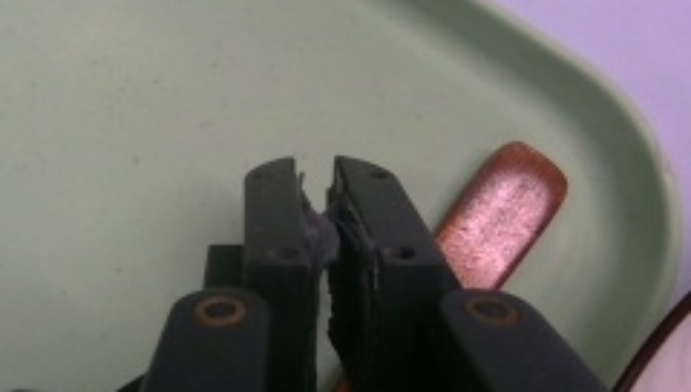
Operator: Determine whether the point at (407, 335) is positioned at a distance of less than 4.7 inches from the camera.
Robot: Yep.
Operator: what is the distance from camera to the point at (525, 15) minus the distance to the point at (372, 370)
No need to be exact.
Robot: ~3 inches.
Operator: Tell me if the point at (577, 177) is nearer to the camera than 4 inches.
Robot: Nope.
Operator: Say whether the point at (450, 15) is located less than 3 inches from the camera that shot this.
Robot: Nope.
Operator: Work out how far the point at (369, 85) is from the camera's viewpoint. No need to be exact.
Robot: ~5 inches.
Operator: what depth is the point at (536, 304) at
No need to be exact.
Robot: ~5 inches.
